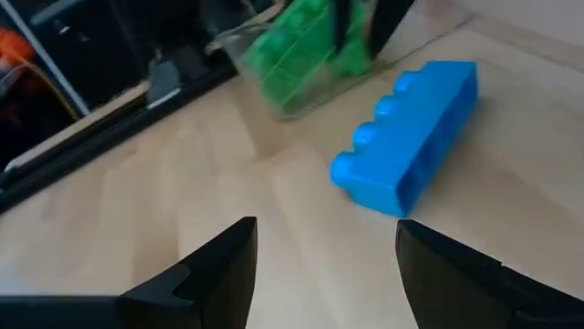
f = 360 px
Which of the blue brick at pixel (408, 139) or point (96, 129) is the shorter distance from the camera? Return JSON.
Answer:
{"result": "blue brick at pixel (408, 139)"}
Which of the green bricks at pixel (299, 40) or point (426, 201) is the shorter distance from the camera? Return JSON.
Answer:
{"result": "point (426, 201)"}
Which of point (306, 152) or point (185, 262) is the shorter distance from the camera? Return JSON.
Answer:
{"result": "point (185, 262)"}
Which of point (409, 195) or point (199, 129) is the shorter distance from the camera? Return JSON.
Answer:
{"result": "point (409, 195)"}
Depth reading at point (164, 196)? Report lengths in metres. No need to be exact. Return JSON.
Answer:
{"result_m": 0.36}
